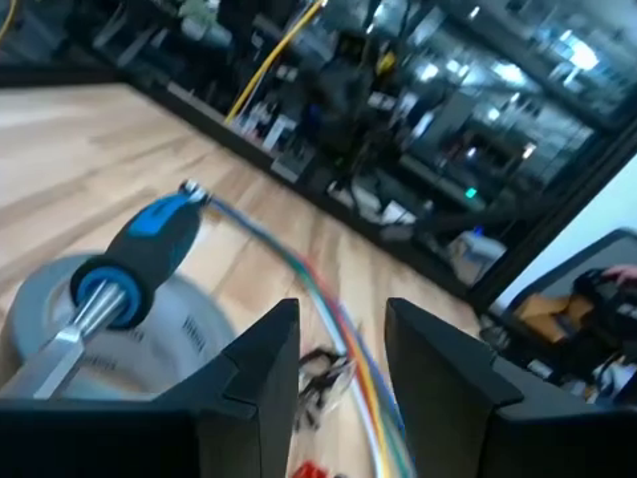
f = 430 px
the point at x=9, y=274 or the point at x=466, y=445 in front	The point at x=466, y=445.
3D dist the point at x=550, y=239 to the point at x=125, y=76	29.9 in.
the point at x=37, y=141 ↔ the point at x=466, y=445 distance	18.7 in.
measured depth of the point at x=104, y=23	112.5 in.
